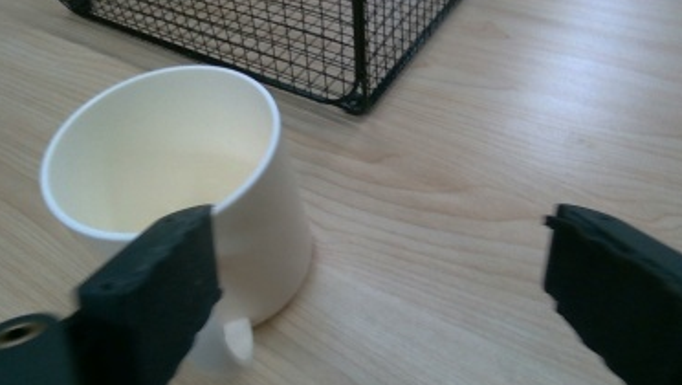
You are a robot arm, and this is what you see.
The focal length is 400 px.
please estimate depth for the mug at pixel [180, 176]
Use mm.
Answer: 188
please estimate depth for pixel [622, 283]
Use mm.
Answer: 70
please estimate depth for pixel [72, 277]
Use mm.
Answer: 210
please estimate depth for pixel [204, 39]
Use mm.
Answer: 333
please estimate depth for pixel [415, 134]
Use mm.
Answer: 257
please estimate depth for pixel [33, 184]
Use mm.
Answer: 251
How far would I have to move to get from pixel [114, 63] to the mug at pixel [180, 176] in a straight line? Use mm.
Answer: 200
